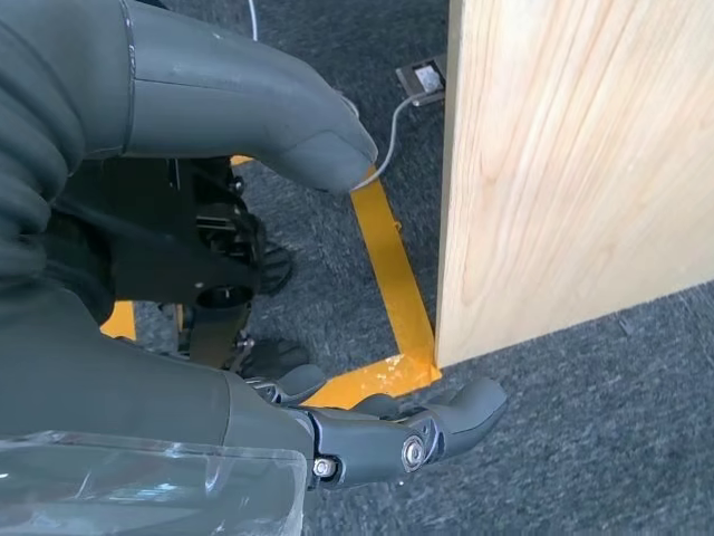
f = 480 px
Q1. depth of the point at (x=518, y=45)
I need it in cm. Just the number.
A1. 21.6

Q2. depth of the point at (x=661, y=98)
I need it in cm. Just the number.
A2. 28.0

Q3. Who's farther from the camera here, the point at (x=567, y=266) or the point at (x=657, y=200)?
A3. point at (x=567, y=266)

